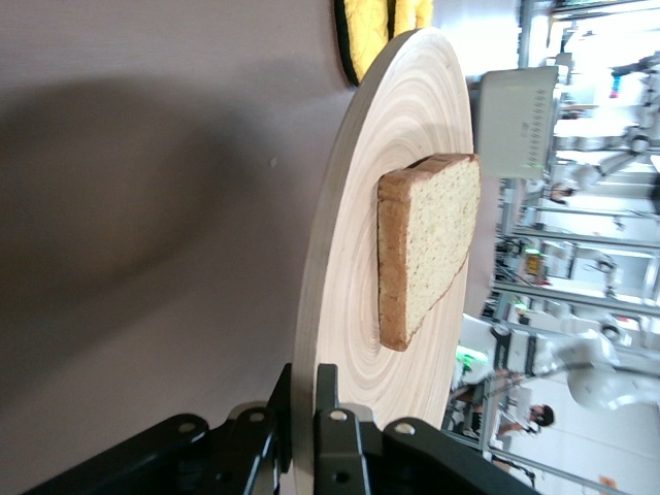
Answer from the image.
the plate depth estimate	20.2cm
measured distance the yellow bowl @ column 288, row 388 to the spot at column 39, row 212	Not in this picture
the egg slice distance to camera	No egg slice in view
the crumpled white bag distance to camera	No crumpled white bag visible
